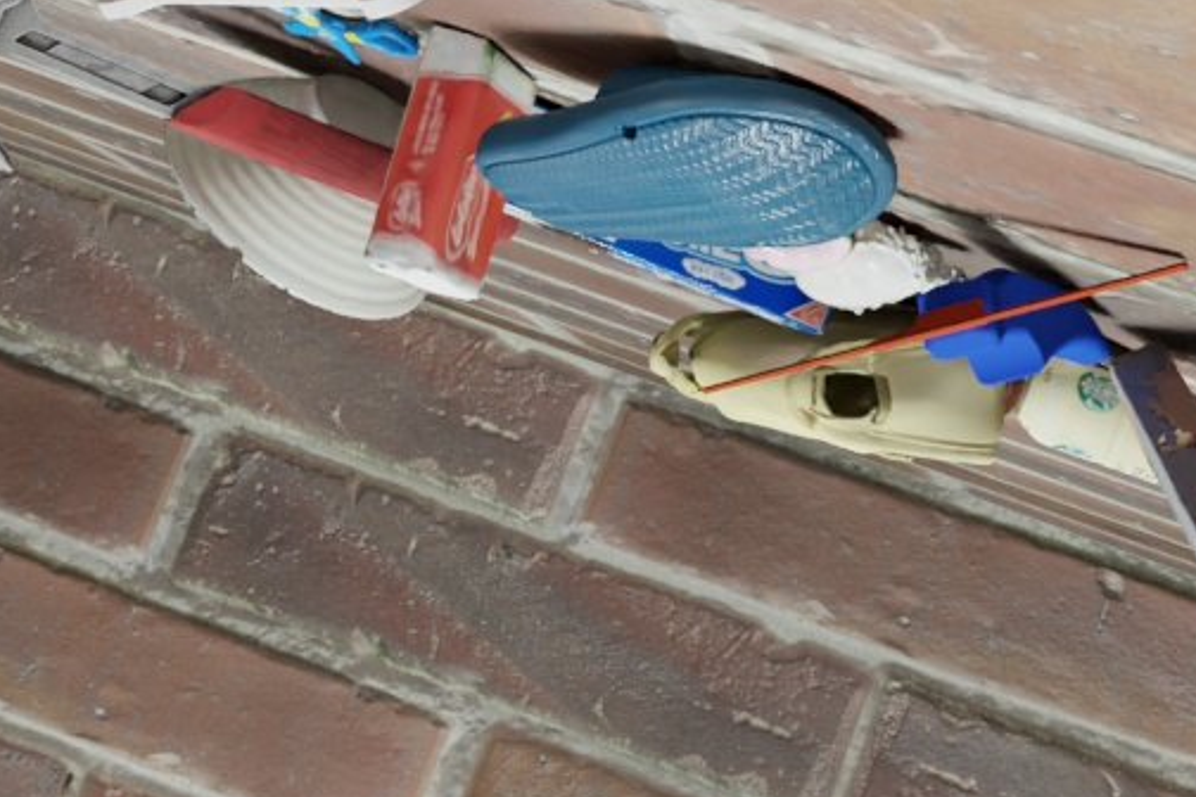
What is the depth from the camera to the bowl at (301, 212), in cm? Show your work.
Edges: (166, 133), (397, 131)
Actual size across the view: about 13.1 cm
Apparent size = sqrt((397 - 166)^2 + (133 - 131)^2) = 231 px
Focal length: about 2180 px
Depth = focal length * actual size / apparent size = 2180 * 13.1 / 231 = 123.6 cm
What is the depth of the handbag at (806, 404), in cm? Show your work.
Edges: (649, 352), (1009, 402)
Actual size across the view: about 20.7 cm
Apparent size = sqrt((1009 - 649)^2 + (402 - 352)^2) = 363 px
Depth = focal length * actual size / apparent size = 2180 * 20.7 / 363 = 124.3 cm
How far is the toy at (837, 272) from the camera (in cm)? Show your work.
Edges: (743, 250), (957, 275)
Actual size across the view: about 10.7 cm
Apparent size = sqrt((957 - 743)^2 + (275 - 250)^2) = 215 px
Depth = focal length * actual size / apparent size = 2180 * 10.7 / 215 = 108.5 cm
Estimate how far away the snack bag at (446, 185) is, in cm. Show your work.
Edges: (491, 40), (423, 291)
Actual size across the view: about 12.1 cm
Apparent size = sqrt((491 - 423)^2 + (291 - 40)^2) = 260 px
Depth = focal length * actual size / apparent size = 2180 * 12.1 / 260 = 101.5 cm
